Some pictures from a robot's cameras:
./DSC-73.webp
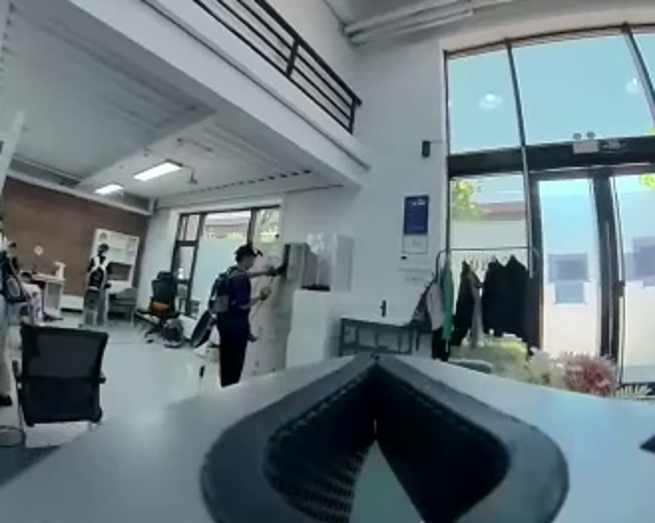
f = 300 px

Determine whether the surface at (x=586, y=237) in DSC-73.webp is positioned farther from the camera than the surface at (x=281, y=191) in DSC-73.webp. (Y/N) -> N
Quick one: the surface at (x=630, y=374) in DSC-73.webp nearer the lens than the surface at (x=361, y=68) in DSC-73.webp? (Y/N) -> Y
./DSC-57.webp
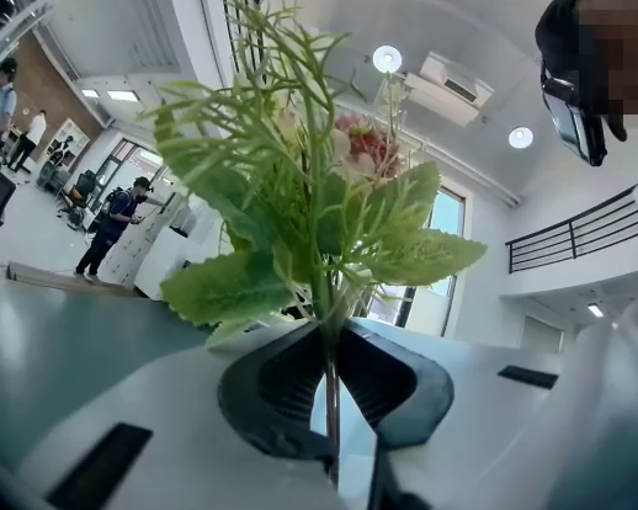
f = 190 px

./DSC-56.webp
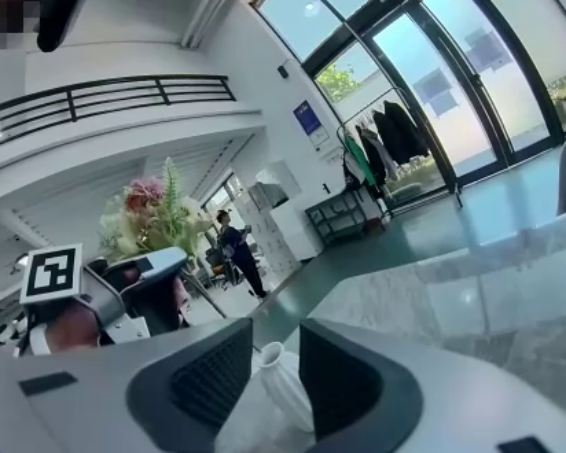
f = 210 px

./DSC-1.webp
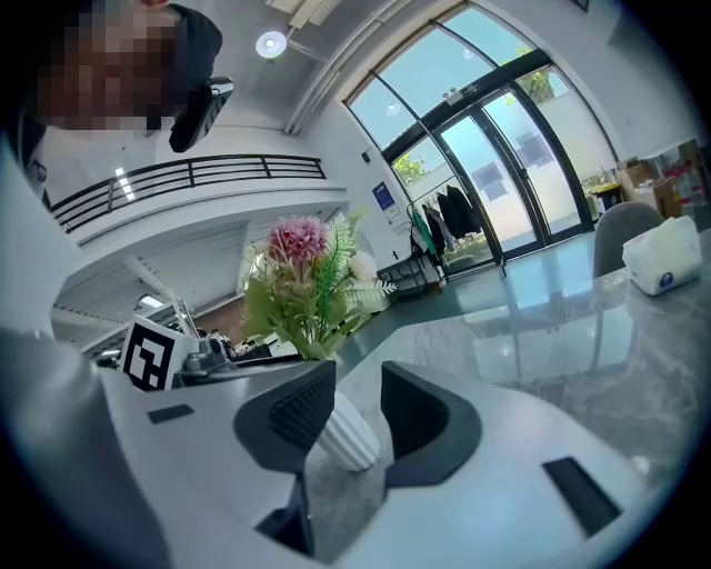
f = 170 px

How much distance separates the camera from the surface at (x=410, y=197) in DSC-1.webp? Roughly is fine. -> ~9 ft
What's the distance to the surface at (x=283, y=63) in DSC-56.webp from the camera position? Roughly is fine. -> ~9 ft
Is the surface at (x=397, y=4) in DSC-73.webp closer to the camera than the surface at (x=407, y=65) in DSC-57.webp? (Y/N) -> N
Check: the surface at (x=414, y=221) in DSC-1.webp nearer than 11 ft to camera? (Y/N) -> Y
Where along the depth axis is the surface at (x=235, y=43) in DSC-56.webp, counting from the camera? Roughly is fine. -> ~10 ft
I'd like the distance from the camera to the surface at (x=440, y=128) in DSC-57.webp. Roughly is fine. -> ~11 ft
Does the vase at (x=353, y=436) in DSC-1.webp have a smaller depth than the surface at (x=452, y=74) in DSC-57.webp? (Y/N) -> Y
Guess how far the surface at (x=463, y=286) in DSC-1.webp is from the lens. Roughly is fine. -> ~7 ft
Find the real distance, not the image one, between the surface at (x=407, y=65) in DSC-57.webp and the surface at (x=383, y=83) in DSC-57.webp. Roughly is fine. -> ~2 ft
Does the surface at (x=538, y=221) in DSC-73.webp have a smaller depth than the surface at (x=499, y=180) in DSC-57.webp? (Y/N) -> Y
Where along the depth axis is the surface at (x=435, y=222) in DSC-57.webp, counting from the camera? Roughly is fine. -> ~12 ft
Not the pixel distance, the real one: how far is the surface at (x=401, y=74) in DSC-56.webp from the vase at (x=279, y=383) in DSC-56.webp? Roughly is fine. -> ~11 ft
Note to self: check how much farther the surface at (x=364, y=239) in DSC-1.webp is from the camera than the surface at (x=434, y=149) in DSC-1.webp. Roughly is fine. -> ~4 ft
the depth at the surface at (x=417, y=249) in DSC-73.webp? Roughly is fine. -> ~11 ft
